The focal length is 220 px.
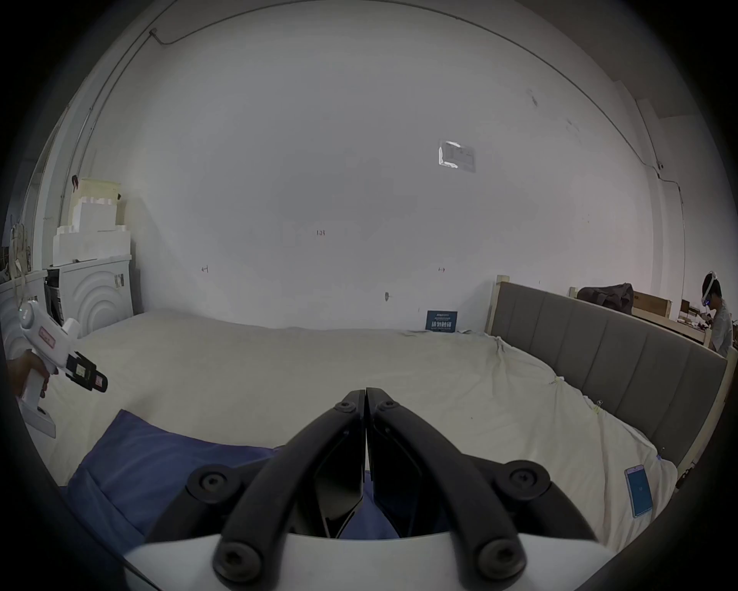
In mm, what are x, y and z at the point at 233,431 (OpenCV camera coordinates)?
(-285, 283, 343)

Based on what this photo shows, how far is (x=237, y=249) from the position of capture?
963 millimetres

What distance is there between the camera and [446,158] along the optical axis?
96.4cm

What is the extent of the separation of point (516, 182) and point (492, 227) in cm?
37.1

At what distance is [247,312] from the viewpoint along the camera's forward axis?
1.03m

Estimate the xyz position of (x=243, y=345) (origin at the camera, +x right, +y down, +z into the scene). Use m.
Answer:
(-0.486, 0.191, 0.744)

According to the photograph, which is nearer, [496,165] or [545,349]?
[545,349]

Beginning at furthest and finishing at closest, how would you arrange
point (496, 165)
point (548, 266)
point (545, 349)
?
point (548, 266)
point (496, 165)
point (545, 349)

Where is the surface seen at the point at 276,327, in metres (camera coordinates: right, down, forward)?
(-0.478, 0.161, 1.053)

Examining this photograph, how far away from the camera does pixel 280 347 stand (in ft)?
2.56

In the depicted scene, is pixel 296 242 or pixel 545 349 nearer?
pixel 545 349

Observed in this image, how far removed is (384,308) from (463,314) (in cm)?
44.5

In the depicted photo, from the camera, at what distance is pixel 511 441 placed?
353mm

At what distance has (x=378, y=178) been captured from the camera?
0.96 meters

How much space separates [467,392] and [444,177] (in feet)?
3.26

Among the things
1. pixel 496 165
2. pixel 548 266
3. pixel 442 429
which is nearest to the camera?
pixel 442 429

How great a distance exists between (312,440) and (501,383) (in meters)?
0.71

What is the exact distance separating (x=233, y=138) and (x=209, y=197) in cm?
35.4

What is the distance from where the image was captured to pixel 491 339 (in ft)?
3.10

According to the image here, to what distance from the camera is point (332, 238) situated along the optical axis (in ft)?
3.28

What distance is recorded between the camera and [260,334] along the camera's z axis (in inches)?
34.28

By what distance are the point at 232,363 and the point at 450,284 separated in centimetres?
104.0

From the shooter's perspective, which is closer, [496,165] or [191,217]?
[191,217]
